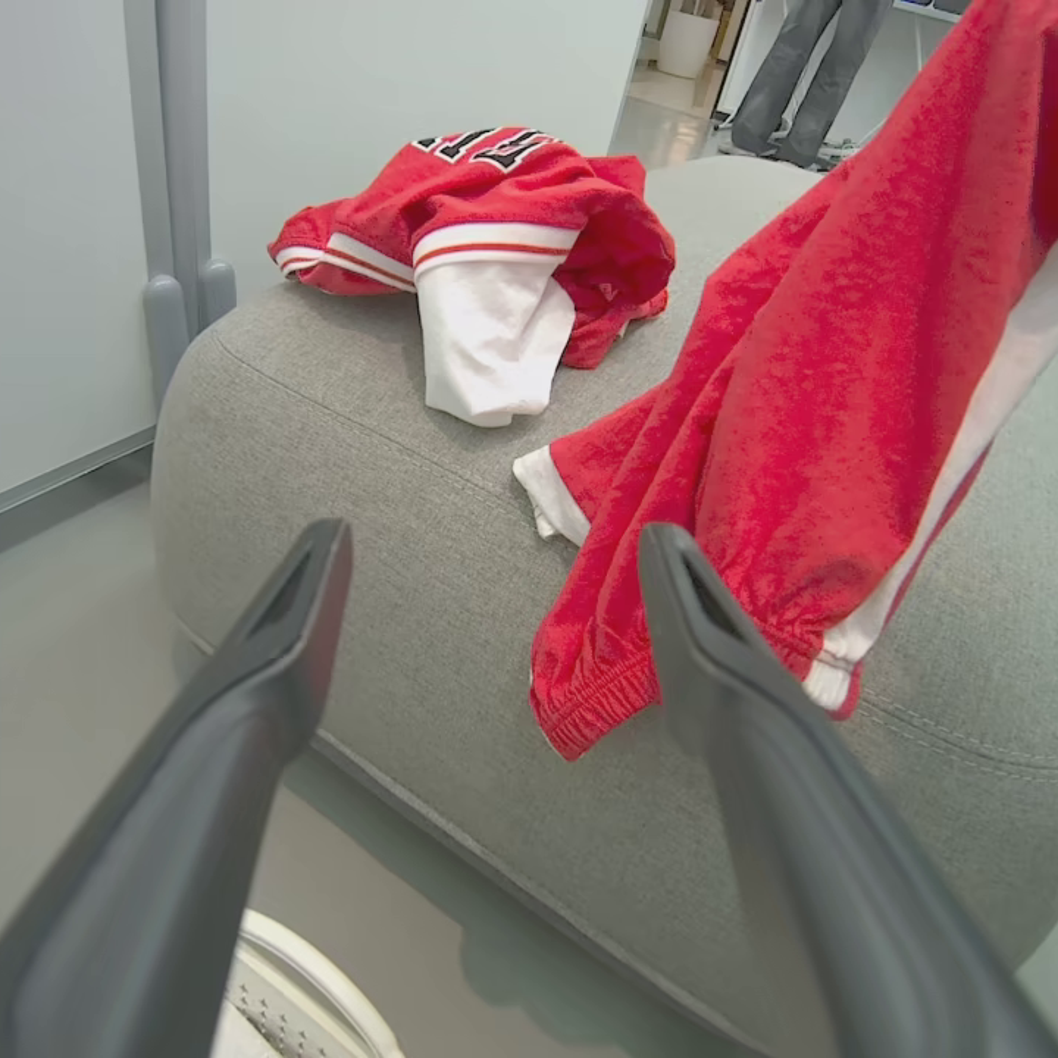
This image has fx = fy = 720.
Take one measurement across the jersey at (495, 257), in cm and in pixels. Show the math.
Physical span ≈ 15.2 cm
Edges: (403, 147), (587, 367)
Span in the image = √((587 - 403)² + (367 - 147)²) = 287 px
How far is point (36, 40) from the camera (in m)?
0.497
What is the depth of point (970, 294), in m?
0.196
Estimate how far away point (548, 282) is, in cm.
36.6
